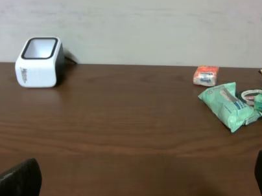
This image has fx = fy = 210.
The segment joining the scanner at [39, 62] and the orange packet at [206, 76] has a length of 38.3 centimeters.
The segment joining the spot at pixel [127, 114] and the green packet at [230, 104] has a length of 19.1 centimeters.
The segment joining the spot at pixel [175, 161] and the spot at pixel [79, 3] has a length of 45.3 centimeters.
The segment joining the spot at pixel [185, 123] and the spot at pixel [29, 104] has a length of 31.5 centimeters.
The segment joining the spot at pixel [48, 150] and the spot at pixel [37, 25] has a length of 38.8 centimeters.
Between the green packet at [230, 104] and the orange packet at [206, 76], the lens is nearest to the green packet.
